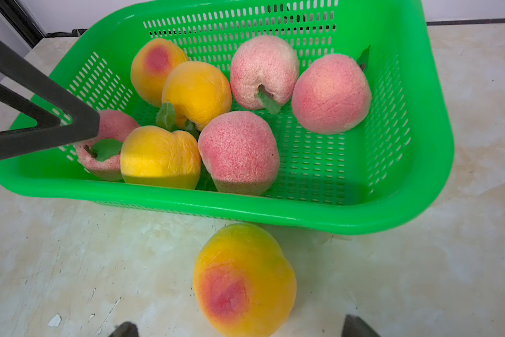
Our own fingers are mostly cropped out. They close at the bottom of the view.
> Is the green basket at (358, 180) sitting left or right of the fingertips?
right
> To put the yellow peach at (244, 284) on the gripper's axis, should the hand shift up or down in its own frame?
down
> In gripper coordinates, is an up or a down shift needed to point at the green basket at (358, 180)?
down
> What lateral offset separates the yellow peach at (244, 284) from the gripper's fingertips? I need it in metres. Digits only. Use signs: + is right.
+0.002
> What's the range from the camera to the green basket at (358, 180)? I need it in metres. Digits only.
0.258
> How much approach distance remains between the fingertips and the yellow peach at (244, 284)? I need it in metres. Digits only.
0.063
